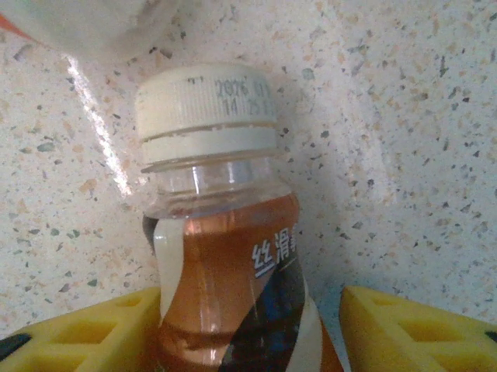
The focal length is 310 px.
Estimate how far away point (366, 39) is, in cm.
8.3
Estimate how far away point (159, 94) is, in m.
0.07
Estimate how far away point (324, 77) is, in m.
0.09
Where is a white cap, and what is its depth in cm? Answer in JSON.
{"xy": [204, 110], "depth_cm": 6.5}
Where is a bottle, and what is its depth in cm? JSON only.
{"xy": [238, 311], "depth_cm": 6.1}
